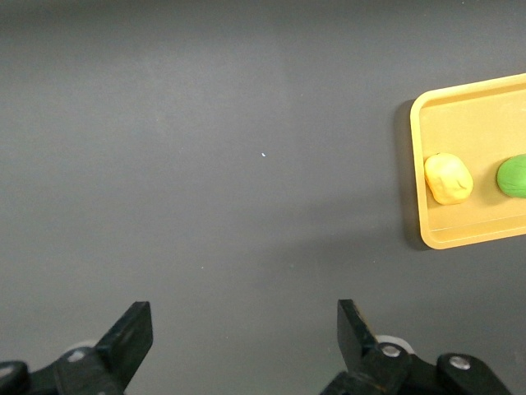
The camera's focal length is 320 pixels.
For a straight-on approach to the potato @ (448, 177), shift the end effector 29.2 cm right and 7.0 cm up.
Along the gripper's pointing direction, the potato @ (448, 177) lies ahead of the fingertips by 33.3 cm.
